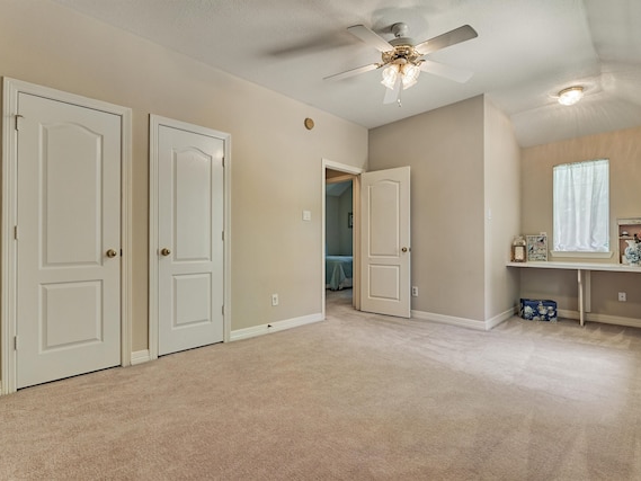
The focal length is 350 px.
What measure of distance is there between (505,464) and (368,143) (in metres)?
4.35

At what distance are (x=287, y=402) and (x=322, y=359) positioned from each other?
0.81 metres

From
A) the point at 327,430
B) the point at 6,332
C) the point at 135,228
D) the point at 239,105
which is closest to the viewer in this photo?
the point at 327,430

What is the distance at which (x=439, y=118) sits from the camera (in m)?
4.31

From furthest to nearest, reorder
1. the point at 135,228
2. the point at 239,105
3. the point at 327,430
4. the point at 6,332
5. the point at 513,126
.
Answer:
1. the point at 513,126
2. the point at 239,105
3. the point at 135,228
4. the point at 6,332
5. the point at 327,430

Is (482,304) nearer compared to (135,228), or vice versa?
(135,228)

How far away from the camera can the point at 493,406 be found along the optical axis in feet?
6.84

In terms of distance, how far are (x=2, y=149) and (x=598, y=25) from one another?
4.34m

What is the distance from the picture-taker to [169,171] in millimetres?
3116

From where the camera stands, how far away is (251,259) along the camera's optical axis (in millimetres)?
3728

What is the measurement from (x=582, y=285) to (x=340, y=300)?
3.49m

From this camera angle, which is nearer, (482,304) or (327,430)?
(327,430)

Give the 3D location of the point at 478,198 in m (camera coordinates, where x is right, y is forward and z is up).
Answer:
(1.84, 3.98, 0.49)

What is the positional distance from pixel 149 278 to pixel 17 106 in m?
1.49

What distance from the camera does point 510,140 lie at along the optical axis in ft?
15.2

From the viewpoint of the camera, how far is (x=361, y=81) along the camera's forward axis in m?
3.60

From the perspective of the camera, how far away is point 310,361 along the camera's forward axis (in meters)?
2.92

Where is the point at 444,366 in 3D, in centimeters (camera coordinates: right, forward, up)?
(100, 276, -102)

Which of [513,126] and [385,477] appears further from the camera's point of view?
[513,126]

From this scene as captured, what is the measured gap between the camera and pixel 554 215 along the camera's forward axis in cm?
468

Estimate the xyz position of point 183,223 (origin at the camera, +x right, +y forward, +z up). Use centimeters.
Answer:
(-125, 320, 15)

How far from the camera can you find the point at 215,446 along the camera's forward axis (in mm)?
1718

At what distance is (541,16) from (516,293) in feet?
11.6
